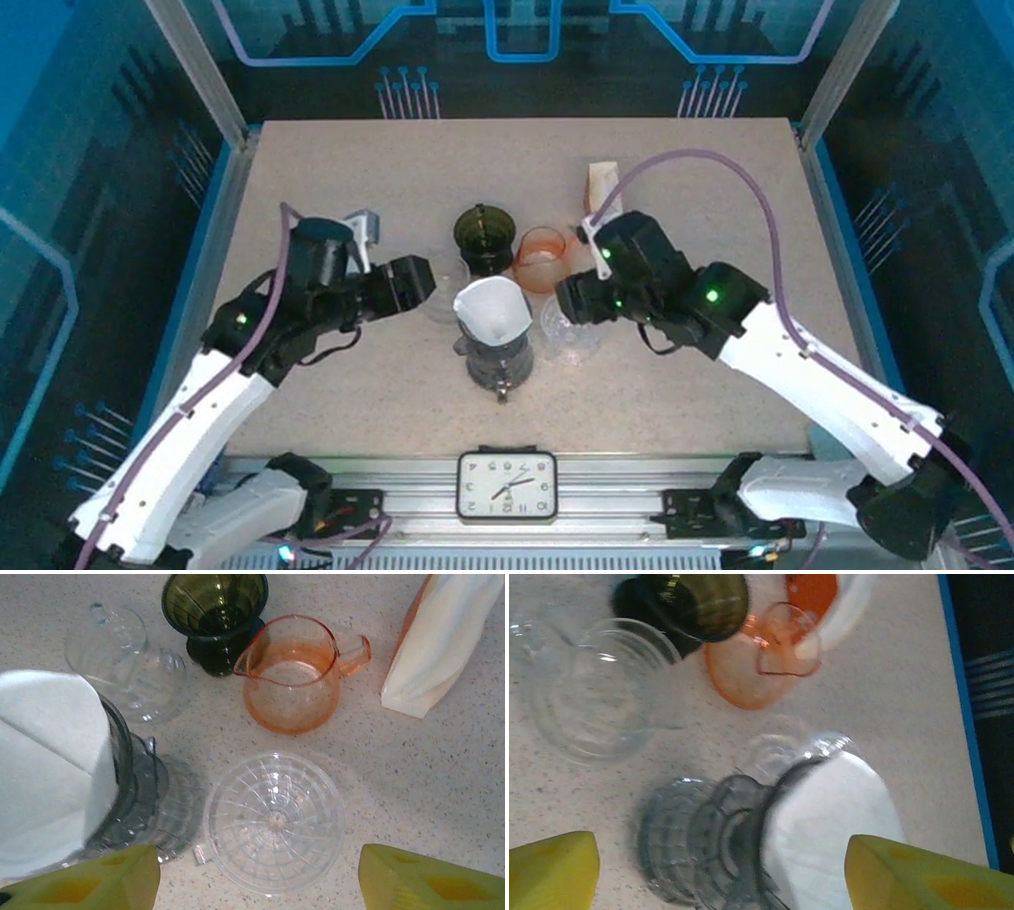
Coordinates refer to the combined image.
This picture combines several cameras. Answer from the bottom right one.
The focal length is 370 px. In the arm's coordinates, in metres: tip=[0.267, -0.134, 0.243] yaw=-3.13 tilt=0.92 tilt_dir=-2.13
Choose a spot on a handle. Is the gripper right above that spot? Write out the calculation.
Handle: pixel (542, 634)
Going straight down, the gripper lands at: (545, 827)
Gap right in the picture ≈ -0.020 m
Gap up in the picture ≈ 0.154 m
Picture right, in the arm's axes = (cos(yaw), sin(yaw)) = (cos(-3.13), sin(-3.13)) = (-1.000, -0.012)
Picture up, in the arm's axes = (-sin(yaw), cos(yaw)) = (0.012, -1.000)
Move = gap right · picture right + gap up · picture up = -0.020 · (-1.000, -0.012) + 0.154 · (0.012, -1.000) = (0.022, -0.154) m
Target = tip + move = (0.267, -0.134) + (0.022, -0.154) = (0.289, -0.288) m
Distance to move = √(0.022² + (-0.154)²) = 0.156 m
Lined up (within 0.02 m)? 0.156 ≥ 0.02, so no
